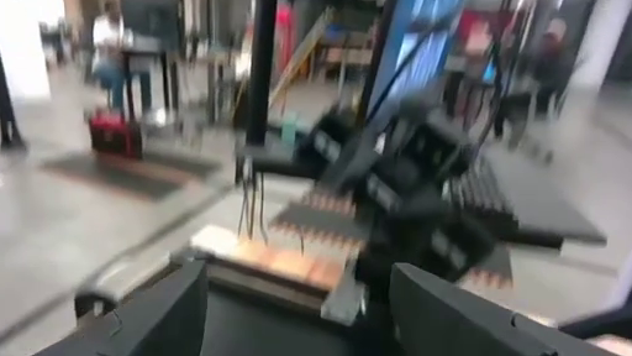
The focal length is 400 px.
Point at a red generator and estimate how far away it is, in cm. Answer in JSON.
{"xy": [117, 141], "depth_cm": 356.9}
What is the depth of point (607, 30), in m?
4.21
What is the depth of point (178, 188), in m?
3.16
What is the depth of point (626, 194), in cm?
320.8
